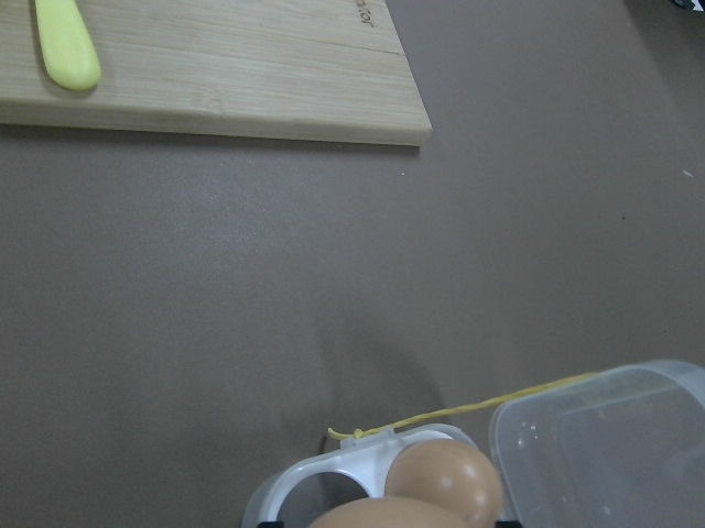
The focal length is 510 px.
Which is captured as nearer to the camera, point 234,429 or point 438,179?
point 234,429

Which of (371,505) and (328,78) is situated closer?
(371,505)

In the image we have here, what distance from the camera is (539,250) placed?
0.35 metres

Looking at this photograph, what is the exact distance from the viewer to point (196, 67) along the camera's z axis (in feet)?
0.88

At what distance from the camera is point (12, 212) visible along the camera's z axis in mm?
214

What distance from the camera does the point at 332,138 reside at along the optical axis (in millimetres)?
305

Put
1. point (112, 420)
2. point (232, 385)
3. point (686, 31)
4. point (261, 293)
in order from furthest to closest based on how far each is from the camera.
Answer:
point (686, 31) → point (261, 293) → point (232, 385) → point (112, 420)

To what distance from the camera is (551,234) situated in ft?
1.20

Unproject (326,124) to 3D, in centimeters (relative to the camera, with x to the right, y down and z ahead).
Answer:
(-1.5, -8.2, 29.5)

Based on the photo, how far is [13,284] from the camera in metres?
0.20

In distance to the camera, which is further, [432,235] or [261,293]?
[432,235]

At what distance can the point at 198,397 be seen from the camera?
0.710 ft

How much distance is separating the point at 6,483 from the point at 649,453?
23.0cm

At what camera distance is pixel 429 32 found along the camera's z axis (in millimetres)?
407

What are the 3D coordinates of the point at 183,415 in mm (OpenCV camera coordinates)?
(-70, 61, 211)

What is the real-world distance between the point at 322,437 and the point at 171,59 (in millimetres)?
203

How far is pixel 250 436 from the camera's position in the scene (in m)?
0.22

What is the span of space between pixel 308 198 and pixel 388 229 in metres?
0.05

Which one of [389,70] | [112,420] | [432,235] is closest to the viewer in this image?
[112,420]

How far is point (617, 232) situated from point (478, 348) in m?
0.19

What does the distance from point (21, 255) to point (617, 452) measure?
250mm

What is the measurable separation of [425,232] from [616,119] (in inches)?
11.41

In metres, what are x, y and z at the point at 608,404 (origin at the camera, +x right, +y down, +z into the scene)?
(0.098, 0.053, 0.197)
